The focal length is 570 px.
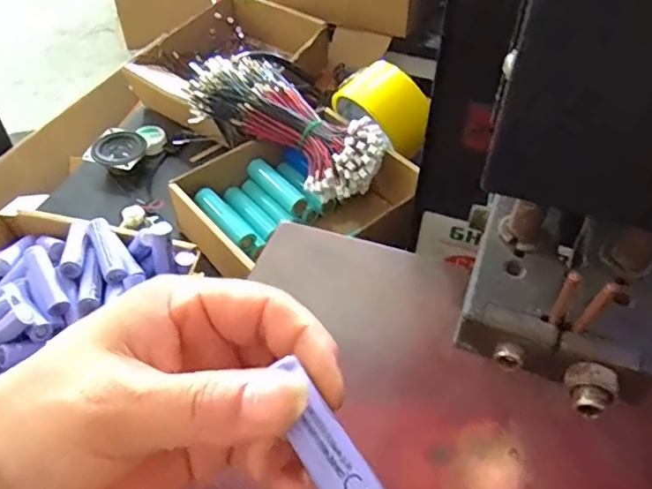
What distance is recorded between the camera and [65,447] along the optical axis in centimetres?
15.7

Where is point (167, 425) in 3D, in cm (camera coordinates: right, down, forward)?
(-4.2, 4.8, 14.9)

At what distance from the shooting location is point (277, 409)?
145mm

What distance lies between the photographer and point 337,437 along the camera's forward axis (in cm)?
14.8

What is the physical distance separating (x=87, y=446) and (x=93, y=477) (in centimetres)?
1.5

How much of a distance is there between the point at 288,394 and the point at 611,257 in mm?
118

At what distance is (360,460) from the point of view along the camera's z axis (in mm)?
148

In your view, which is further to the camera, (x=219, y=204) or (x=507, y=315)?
(x=219, y=204)

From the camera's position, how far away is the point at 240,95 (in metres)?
0.485

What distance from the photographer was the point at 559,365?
17.2cm

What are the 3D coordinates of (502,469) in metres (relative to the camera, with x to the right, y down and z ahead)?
(0.072, 0.092, 0.235)

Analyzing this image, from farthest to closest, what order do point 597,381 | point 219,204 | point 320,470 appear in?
1. point 219,204
2. point 597,381
3. point 320,470

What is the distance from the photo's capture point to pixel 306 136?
1.580 ft

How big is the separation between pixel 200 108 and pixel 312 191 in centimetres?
13.1

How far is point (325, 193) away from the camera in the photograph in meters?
0.447

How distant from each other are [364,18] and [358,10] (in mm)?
14

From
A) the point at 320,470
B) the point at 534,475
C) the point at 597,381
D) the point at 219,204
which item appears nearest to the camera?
the point at 320,470

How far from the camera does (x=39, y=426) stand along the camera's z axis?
0.152m

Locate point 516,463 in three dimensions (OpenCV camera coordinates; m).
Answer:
(0.078, 0.090, 0.236)

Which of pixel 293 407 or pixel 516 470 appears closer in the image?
pixel 293 407

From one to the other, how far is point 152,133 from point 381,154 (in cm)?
24.3

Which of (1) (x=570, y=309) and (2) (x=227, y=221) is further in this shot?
(2) (x=227, y=221)

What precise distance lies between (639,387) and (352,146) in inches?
11.90
